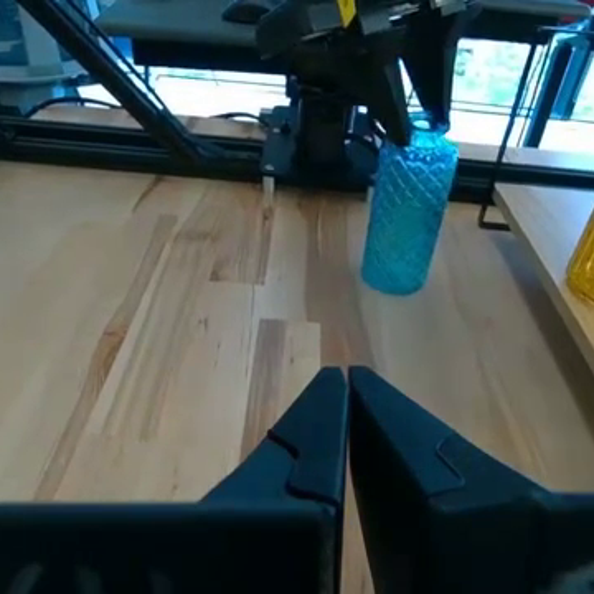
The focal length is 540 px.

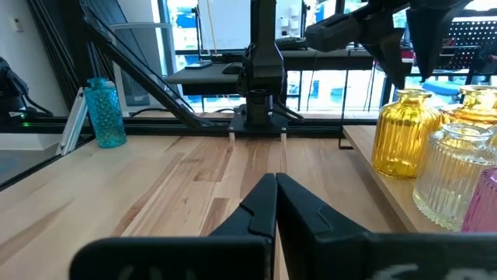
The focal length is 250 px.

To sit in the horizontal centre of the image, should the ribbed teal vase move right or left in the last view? right
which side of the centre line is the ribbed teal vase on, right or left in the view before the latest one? right
